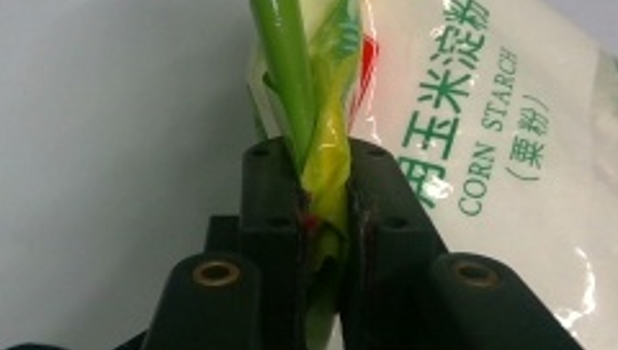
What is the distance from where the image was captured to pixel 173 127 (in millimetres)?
176

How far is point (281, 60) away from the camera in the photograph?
101mm

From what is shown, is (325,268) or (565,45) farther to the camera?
(565,45)

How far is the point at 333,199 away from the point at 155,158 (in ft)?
0.304

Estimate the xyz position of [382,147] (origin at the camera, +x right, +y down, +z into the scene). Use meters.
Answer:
(0.014, -0.005, 0.113)

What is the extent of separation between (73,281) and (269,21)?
0.091 m

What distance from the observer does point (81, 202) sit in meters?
0.159

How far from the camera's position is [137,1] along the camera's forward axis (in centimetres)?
20.0

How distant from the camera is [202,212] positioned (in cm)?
16.4

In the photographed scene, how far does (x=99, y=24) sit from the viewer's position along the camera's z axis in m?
0.192

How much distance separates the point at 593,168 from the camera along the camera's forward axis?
0.399 feet

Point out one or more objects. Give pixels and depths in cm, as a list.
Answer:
- bag [516,117]: 12.3 cm

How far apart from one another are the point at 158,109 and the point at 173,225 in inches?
1.63

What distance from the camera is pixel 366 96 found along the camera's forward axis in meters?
0.120

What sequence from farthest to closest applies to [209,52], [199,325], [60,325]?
[209,52] → [60,325] → [199,325]

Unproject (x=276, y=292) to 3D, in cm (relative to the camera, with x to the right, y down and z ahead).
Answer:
(-0.5, 1.7, 7.9)

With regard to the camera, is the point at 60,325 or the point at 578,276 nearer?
the point at 578,276
